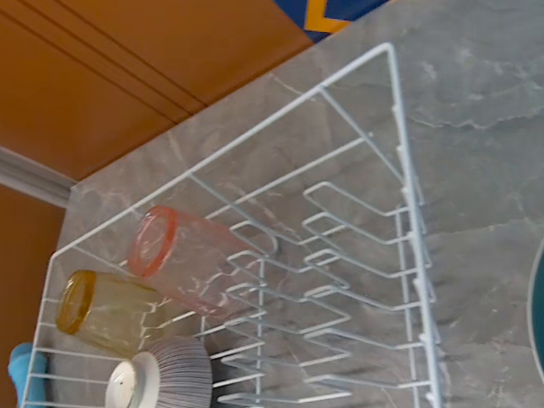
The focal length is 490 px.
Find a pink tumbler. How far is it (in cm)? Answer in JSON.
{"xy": [181, 250], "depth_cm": 41.3}
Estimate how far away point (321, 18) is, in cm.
55.6
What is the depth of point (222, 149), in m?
0.571
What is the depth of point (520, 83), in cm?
36.9
